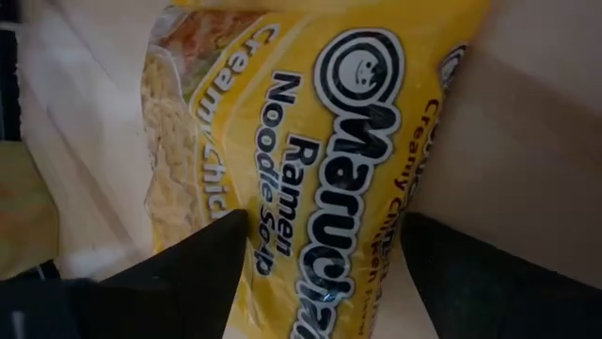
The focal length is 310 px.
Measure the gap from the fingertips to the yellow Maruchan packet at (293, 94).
About 5 centimeters
